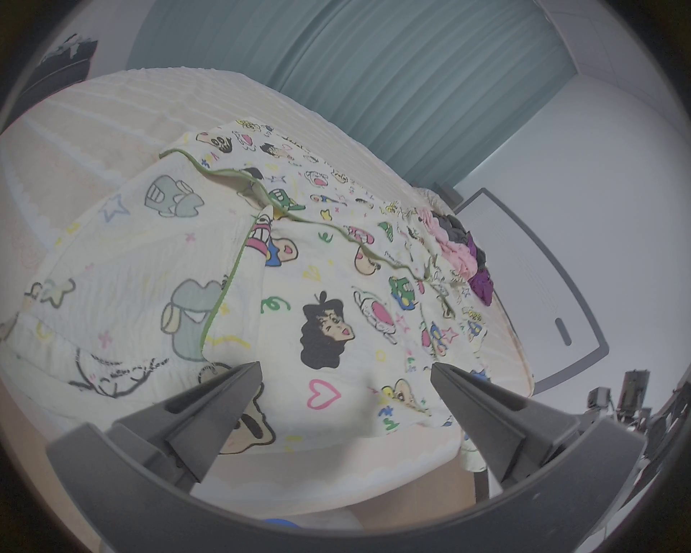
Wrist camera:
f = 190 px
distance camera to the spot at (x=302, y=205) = 20.4 cm
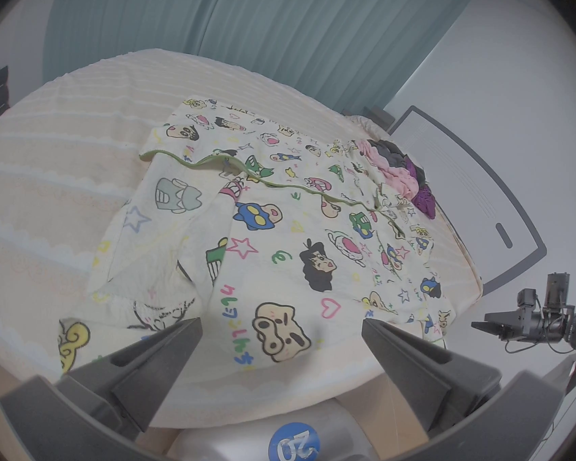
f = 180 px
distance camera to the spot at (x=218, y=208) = 16.2 cm
